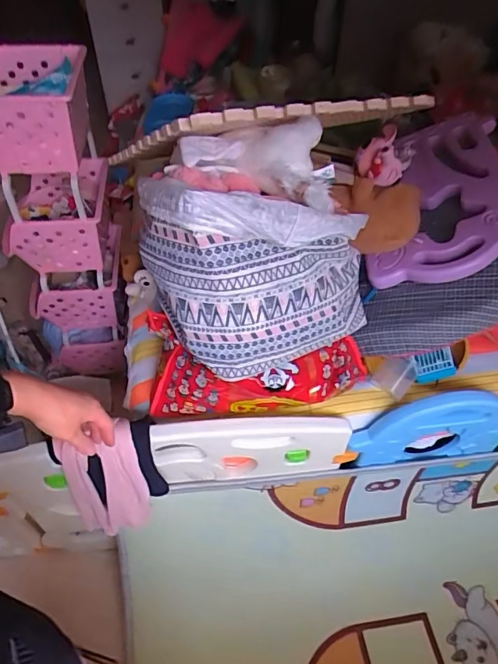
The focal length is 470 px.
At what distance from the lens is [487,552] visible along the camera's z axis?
1.281m

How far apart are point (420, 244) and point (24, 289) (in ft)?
5.127

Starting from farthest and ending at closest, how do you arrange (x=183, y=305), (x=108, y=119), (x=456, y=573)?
(x=108, y=119)
(x=456, y=573)
(x=183, y=305)

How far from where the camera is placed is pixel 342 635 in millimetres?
1151

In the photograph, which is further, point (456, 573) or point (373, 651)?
point (456, 573)

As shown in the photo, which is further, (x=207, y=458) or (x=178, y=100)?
(x=178, y=100)

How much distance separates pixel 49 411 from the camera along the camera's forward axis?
55.0cm

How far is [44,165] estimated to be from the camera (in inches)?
41.13

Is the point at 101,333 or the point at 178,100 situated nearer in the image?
the point at 101,333

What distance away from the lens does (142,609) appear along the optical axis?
1.188 m

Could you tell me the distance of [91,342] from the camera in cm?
151.2

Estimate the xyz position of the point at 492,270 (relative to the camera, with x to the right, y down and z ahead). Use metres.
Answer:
(0.482, -0.121, 0.930)

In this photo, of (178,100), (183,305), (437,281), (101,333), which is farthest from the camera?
(178,100)

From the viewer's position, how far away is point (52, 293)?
1331 millimetres

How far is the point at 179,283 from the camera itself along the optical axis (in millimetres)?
789

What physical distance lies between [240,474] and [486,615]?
2.488 ft

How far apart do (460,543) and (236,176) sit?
1.133 m

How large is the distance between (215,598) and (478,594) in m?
0.692

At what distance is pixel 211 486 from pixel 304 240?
23.98 inches

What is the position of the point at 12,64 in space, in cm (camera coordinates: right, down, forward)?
(-55.5, -62.6, 110.2)

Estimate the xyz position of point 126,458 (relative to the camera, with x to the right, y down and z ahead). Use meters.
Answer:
(-0.232, 0.239, 0.893)

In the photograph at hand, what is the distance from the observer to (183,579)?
123.7 cm

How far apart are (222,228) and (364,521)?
912 mm
